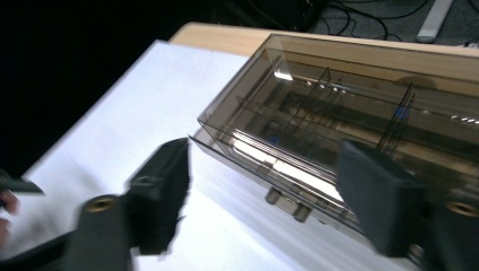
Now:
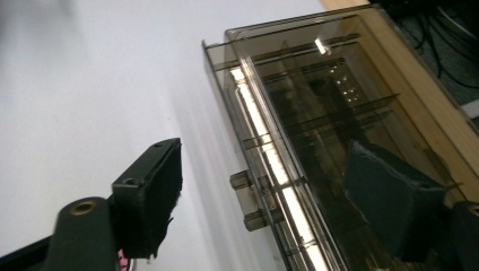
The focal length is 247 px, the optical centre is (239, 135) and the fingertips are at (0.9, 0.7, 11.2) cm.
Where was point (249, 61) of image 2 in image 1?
[226, 125]
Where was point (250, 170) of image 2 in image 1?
[275, 185]
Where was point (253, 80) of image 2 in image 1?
[240, 135]
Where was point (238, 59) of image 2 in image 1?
[218, 129]
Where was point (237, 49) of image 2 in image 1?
[212, 123]
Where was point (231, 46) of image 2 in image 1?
[208, 125]
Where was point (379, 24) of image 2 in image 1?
[283, 43]
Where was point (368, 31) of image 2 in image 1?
[281, 51]
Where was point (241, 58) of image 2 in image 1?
[219, 127]
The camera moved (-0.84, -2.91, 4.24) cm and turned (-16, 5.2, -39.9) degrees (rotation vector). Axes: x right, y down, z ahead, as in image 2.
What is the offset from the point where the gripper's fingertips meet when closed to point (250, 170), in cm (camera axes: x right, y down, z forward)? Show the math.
In image 1: (275, 185)
Lens distortion: small
Corrected for the turn = (275, 185) rotated by (16, -5.2, 39.9) degrees = (237, 124)
Disparity in y = 124 - 170 = -46 px
Pixels from centre = 124 - 135 = -11 px
Depth = (focal length × move down - pixels from centre × move ahead) / disparity = (247 × (-2.91) - (-11) × 4.24) / (-46) = (-718.77 - (-46.64)) / (-46) = -672.13 / (-46) = 14.6 cm
Right of the camera = (x - centre x) × depth / focal length = (250 - 239) × 14.6 / 247 = 0.7 cm
Down from the camera = (y - centre y) × depth / focal length = (170 - 135) × 14.6 / 247 = 2.1 cm
From the fingertips = (right, down, depth) - fingertips = (0.7, 2.1, 14.6) - (0.9, 0.7, 11.2) = (-0.2, 1.4, 3.4) cm
Between the fingers? no
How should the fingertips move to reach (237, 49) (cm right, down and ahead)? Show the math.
In image 1: (212, 123)
Lens distortion: small
Corrected for the turn = (212, 123) rotated by (16, -5.2, 39.9) degrees = (228, 32)
Disparity in y = 32 - 49 = -17 px
Pixels from centre = 32 - 135 = -103 px
Depth = (focal length × move down - pixels from centre × move ahead) / disparity = (247 × (-2.91) - (-103) × 4.24) / (-17) = (-718.77 - (-436.72)) / (-17) = -282.05 / (-17) = 16.6 cm
Right of the camera = (x - centre x) × depth / focal length = (237 - 239) × 16.6 / 247 = -0.1 cm
Down from the camera = (y - centre y) × depth / focal length = (49 - 135) × 16.6 / 247 = -5.8 cm
From the fingertips = (right, down, depth) - fingertips = (-0.1, -5.8, 16.6) - (0.9, 0.7, 11.2) = (-1.0, -6.5, 5.4) cm
Between the fingers? no
